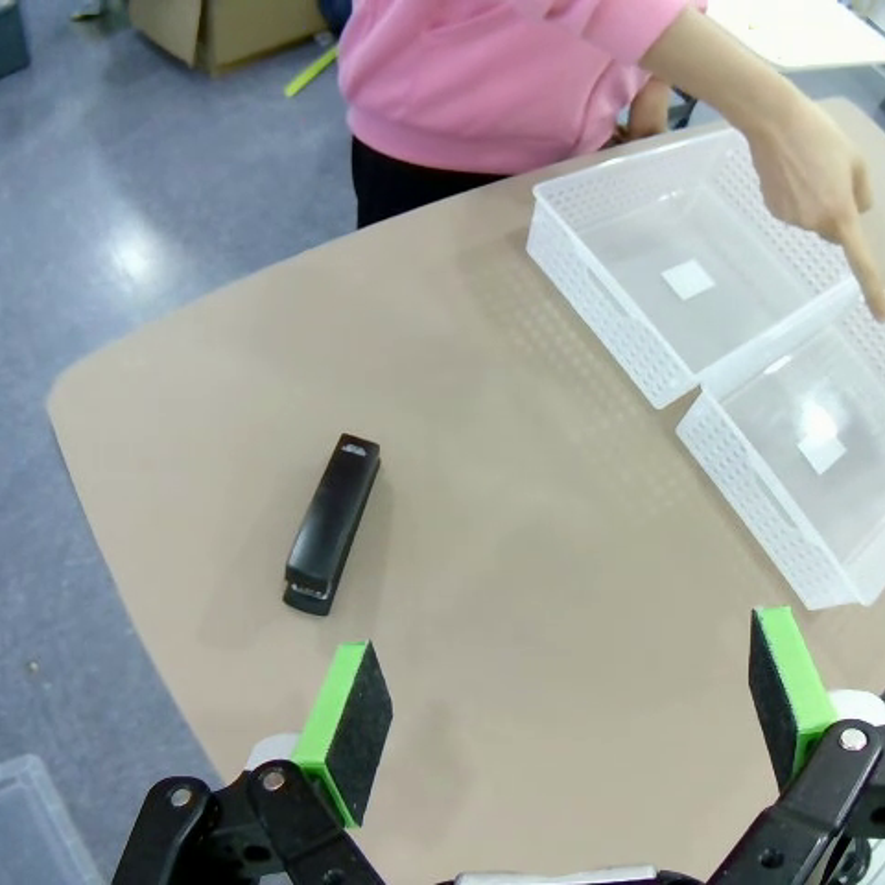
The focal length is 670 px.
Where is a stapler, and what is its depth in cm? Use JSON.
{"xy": [332, 522], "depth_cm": 40.2}
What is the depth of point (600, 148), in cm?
77.4
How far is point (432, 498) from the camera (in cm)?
47.9
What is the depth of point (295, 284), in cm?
52.4
